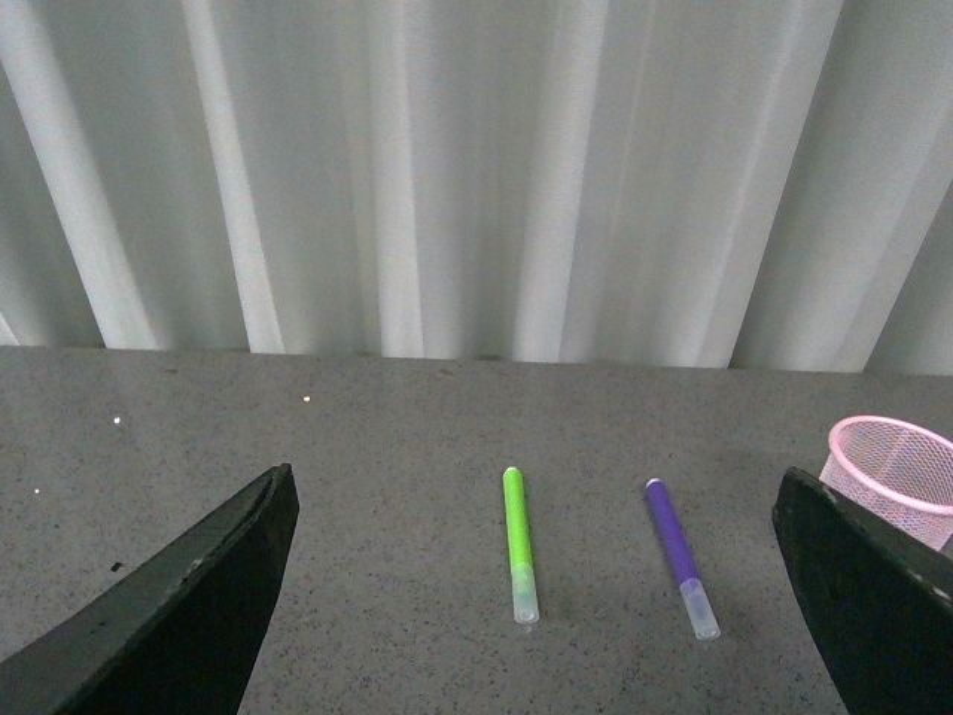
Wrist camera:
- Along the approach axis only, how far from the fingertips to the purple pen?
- Approx. 219 millimetres
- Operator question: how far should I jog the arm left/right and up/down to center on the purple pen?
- Right 137 millimetres; down 256 millimetres
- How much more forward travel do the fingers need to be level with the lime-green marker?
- Approx. 223 millimetres
